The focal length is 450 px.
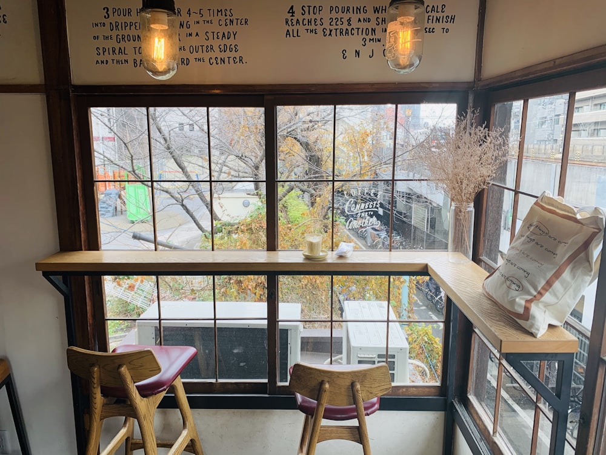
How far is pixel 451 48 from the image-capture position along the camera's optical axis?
7.26 feet

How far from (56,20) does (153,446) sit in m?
2.08

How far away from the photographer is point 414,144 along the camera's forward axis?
2.32m

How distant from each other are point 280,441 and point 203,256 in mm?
1188

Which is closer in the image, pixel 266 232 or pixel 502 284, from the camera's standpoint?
pixel 502 284

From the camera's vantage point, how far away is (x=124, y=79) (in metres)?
2.27

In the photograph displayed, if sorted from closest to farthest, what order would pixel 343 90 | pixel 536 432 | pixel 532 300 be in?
pixel 532 300 < pixel 536 432 < pixel 343 90

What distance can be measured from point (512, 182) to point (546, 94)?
421 millimetres

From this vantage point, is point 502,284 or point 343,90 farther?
point 343,90

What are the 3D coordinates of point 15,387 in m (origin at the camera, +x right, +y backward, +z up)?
(-1.65, -2.57, -0.92)

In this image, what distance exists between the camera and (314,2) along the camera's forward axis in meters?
2.19

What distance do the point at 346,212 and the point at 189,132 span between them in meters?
0.94

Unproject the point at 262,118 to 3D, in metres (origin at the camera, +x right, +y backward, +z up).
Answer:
(-0.21, -2.34, 0.57)

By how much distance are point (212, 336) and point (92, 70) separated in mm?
1556

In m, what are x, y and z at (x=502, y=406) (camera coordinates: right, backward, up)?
(0.91, -2.04, -0.82)

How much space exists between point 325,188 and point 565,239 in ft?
4.20

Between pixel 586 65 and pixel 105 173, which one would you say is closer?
pixel 586 65

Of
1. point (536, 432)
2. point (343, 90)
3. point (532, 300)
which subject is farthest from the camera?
point (343, 90)

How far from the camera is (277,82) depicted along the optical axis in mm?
2256

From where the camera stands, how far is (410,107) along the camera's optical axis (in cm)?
230

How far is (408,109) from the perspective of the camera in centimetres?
230

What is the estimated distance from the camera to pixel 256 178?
2.40 meters

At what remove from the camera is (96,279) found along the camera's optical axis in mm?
2496
